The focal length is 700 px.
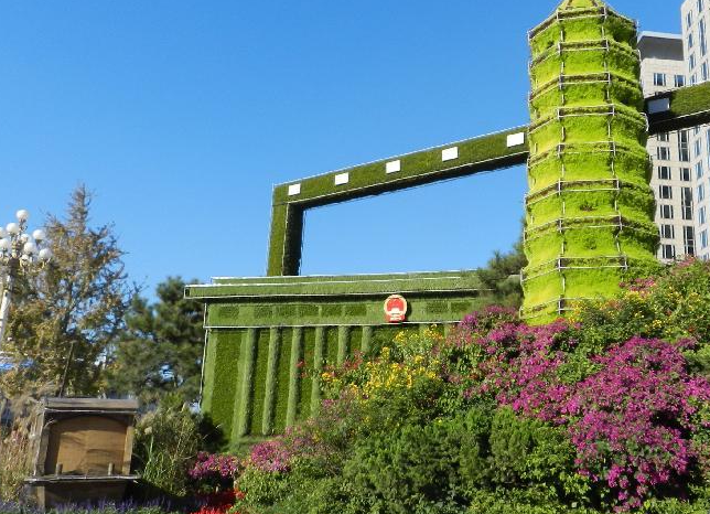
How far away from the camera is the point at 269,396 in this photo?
22.1 meters

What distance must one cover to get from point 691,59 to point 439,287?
209 feet

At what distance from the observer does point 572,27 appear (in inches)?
733

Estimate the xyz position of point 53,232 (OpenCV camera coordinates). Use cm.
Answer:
(-1368, -112, 3292)

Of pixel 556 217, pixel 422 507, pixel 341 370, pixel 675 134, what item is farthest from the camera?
pixel 675 134

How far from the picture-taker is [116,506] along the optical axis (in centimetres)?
1334

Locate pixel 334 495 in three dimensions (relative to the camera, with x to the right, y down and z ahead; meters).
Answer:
(-0.37, 4.43, 12.93)

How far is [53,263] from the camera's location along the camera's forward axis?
31.6m

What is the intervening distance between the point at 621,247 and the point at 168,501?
466 inches

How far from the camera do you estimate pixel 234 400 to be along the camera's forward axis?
2252 cm

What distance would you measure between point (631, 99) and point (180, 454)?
14445mm

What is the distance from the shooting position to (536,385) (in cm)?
1300

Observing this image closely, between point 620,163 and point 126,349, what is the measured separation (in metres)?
24.2

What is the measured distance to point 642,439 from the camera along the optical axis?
10.7 metres

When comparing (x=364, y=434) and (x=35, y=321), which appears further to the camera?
(x=35, y=321)

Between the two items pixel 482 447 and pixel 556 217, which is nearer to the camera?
pixel 482 447

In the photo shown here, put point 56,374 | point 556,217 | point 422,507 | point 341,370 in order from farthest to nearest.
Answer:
1. point 56,374
2. point 341,370
3. point 556,217
4. point 422,507

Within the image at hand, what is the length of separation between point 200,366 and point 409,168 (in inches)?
582

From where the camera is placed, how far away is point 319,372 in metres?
21.5

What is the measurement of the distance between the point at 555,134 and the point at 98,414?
1271cm

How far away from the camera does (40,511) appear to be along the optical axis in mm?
12810

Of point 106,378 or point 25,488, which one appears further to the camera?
point 106,378

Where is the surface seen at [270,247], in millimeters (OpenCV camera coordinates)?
(-3309, -367, 27961)
